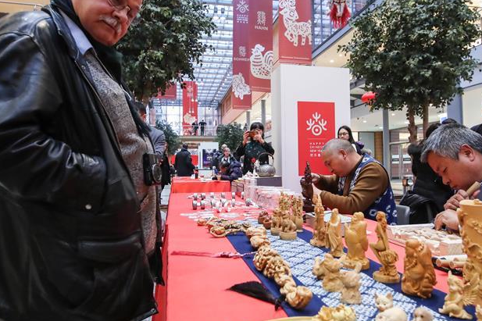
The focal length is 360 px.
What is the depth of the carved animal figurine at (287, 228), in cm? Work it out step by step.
Endpoints: (287, 218), (287, 240)
Physical span ≈ 11.3 cm
Span in pixels = 240 − 218 = 22 px
Depth = focal length × physical span / span in pixels = 360 × 11.3 / 22 = 184.9 cm
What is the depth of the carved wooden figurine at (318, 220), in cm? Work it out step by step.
Endpoints: (315, 193), (319, 247)
Physical span ≈ 25.3 cm
Span in pixels = √((319 − 315)² + (247 − 193)²) = 54 px
Depth = focal length × physical span / span in pixels = 360 × 25.3 / 54 = 168.7 cm
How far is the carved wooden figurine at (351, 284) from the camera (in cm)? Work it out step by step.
Endpoints: (349, 269), (351, 305)
Physical span ≈ 9.8 cm
Span in pixels = √((351 − 349)² + (305 − 269)²) = 36 px
Depth = focal length × physical span / span in pixels = 360 × 9.8 / 36 = 98.0 cm
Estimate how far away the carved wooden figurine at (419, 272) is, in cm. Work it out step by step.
Endpoints: (420, 241), (414, 296)
Physical span ≈ 16.2 cm
Span in pixels = √((420 − 414)² + (296 − 241)²) = 55 px
Depth = focal length × physical span / span in pixels = 360 × 16.2 / 55 = 106.0 cm
